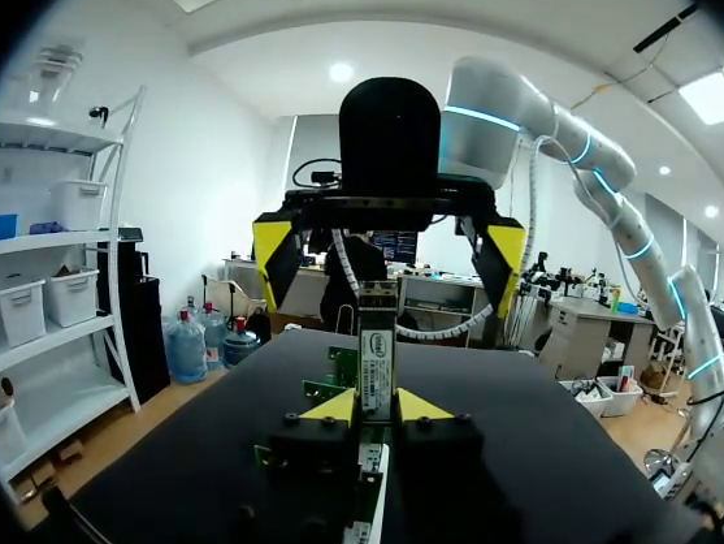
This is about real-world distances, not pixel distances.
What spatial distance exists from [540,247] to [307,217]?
126.11 inches

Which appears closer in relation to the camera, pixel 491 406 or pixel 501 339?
pixel 491 406

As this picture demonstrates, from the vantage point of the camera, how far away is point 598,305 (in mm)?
1827

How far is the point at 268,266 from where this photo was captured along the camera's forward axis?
0.11 meters

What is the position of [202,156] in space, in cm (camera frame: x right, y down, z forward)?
(-146.1, -106.4, 202.8)

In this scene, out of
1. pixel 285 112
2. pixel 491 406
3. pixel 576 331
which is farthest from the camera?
pixel 285 112

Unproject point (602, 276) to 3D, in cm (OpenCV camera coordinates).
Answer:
(255.2, 0.1, 207.7)

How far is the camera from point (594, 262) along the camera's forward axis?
7.934ft

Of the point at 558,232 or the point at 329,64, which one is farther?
the point at 558,232

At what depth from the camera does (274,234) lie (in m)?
0.13

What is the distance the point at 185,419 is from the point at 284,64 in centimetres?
263.2

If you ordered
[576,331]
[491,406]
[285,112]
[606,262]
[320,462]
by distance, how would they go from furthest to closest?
1. [285,112]
2. [606,262]
3. [576,331]
4. [491,406]
5. [320,462]

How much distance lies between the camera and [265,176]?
3180mm

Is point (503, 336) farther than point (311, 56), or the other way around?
point (503, 336)

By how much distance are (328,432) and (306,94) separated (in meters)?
3.15

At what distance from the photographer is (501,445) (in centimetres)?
29.1

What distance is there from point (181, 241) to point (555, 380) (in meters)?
2.55

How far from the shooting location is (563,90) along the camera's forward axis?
1.44 m

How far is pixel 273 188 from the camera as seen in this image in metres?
3.18

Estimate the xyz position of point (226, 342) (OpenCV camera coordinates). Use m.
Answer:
(-0.831, 0.419, 1.486)

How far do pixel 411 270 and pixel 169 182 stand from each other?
2364 mm

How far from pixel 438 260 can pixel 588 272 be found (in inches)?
75.15

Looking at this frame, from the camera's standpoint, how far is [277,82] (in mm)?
2162
